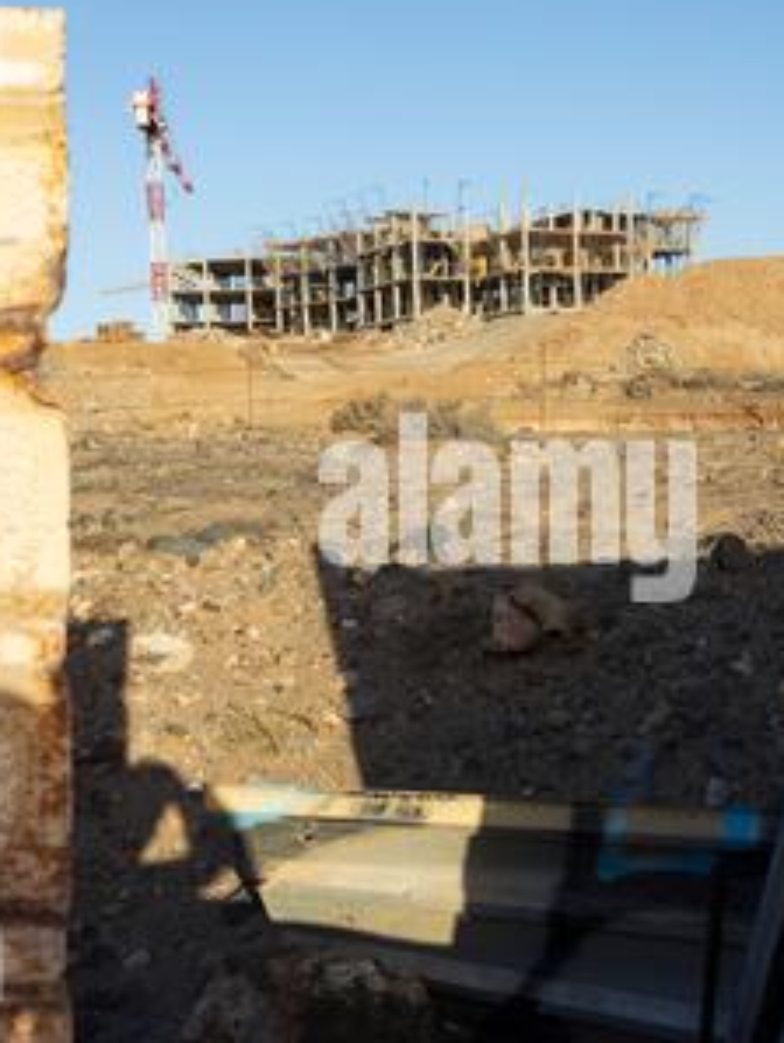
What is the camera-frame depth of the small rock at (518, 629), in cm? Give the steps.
Edge pixels: (514, 594), (514, 657)
Real span across the view: about 22.7 cm
Apparent span = 657 - 594 = 63 px
Focal length: about 1680 px
Distance = focal length * real span / apparent span = 1680 * 22.7 / 63 = 605.3 cm
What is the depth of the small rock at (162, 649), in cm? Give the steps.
Edge pixels: (130, 653), (193, 653)
Real span across the view: about 24.4 cm
Apparent span = 193 - 130 = 63 px
Distance = focal length * real span / apparent span = 1680 * 24.4 / 63 = 650.7 cm
